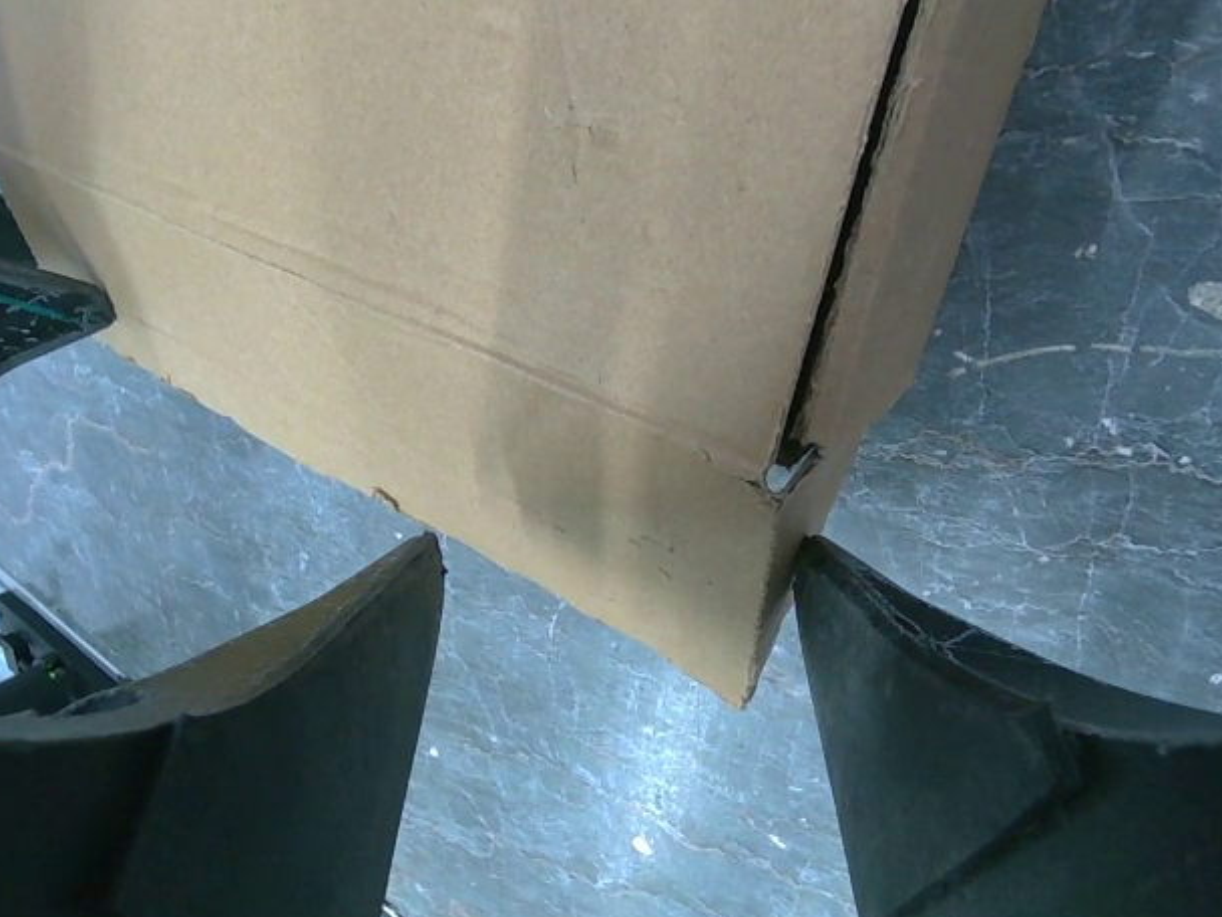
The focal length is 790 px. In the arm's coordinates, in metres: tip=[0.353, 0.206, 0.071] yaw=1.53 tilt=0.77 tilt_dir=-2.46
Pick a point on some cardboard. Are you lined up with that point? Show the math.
Cardboard: at (507, 252)
Where the gripper would land if lowered straight down: (615, 555)
Gap right in the image ≈ -0.012 m
Gap up in the image ≈ 0.057 m
Image right, in the arm's axes = (cos(yaw), sin(yaw)) = (cos(1.53), sin(1.53)) = (0.041, 0.999)
Image up, in the arm's axes = (-sin(yaw), cos(yaw)) = (-0.999, 0.041)
Move = gap right × image right + gap up × image up = -0.012 × (0.041, 0.999) + 0.057 × (-0.999, 0.041) = (-0.057, -0.010) m
Goal = tip + move = (0.353, 0.206) + (-0.057, -0.010) = (0.296, 0.196) m
Distance to move = √((-0.057)² + (-0.010)²) = 0.058 m
Lined up (within 0.02 m)? 0.058 ≥ 0.02, so no
